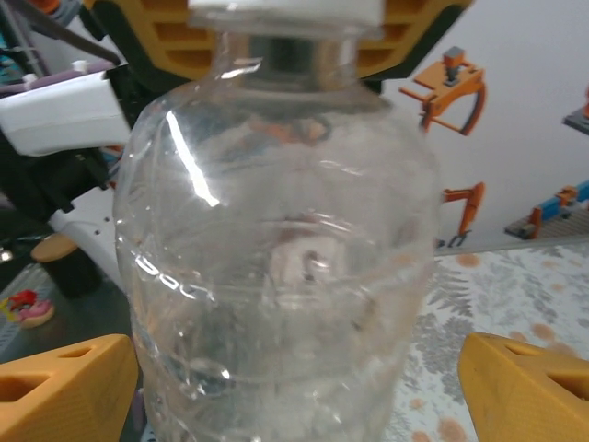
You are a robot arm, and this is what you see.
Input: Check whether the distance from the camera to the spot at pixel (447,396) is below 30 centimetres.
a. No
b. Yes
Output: a
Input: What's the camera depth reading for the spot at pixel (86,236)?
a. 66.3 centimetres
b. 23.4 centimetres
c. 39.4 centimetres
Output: c
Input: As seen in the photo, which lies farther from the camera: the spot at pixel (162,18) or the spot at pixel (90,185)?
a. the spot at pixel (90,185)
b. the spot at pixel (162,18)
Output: a
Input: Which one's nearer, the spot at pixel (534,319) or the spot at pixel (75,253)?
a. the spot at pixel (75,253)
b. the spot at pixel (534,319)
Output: b
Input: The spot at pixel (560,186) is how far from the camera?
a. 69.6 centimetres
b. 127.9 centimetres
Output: a
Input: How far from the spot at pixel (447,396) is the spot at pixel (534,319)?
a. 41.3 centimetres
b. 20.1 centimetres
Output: b
